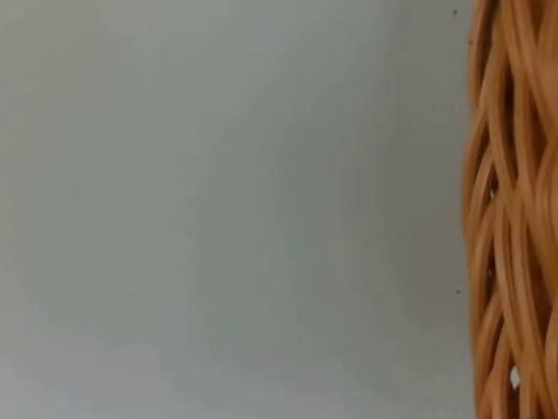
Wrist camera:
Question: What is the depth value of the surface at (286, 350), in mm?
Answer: 292

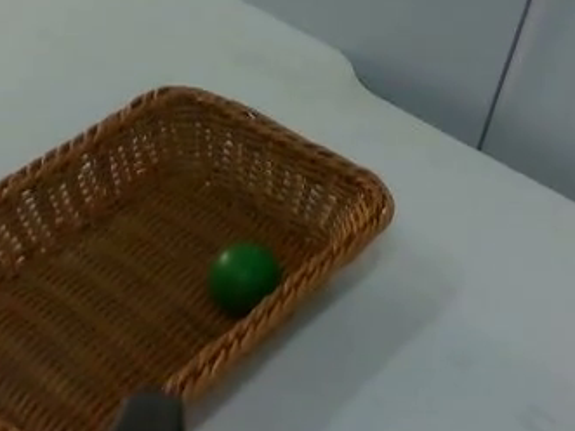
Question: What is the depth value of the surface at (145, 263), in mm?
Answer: 665

